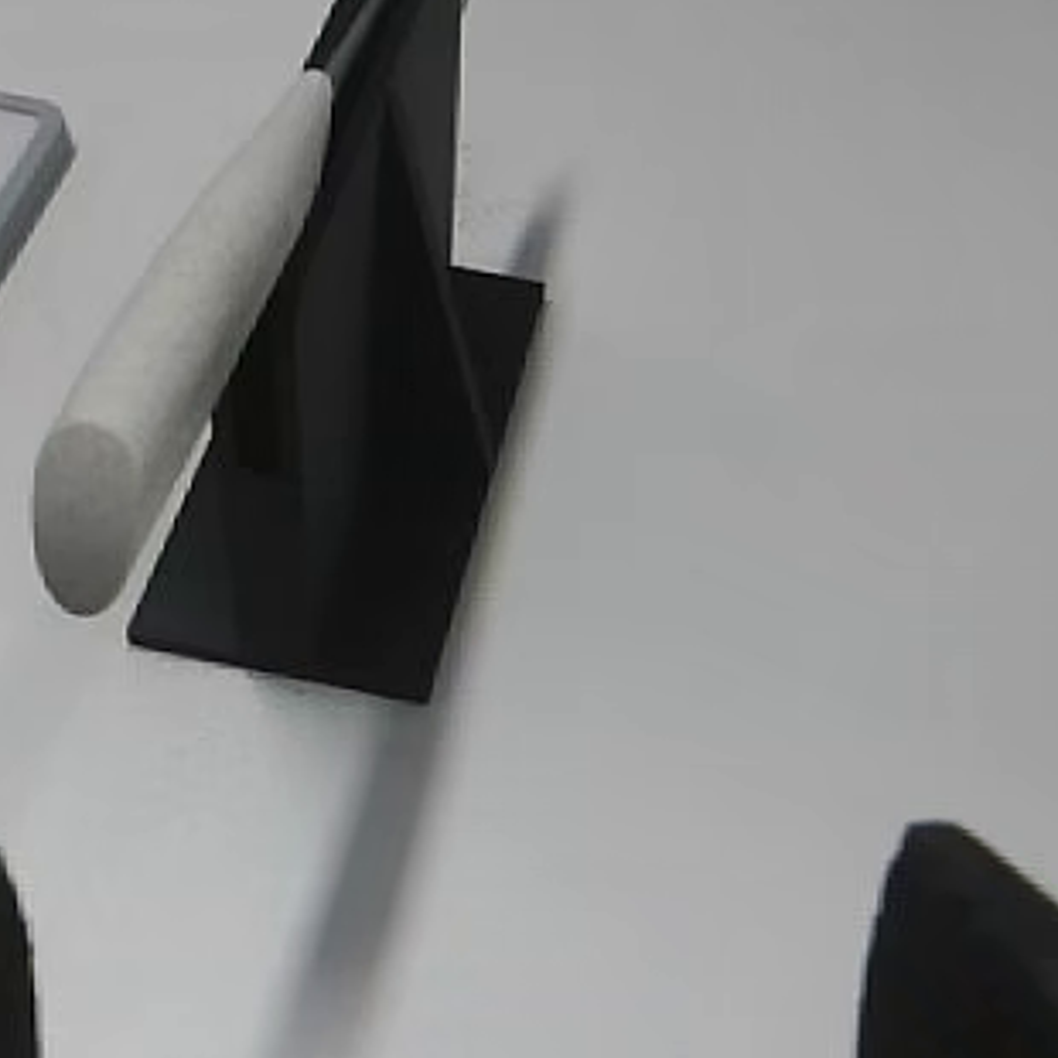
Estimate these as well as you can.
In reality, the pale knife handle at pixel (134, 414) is 2 centimeters wide.
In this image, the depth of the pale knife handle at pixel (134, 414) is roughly 27 centimeters.
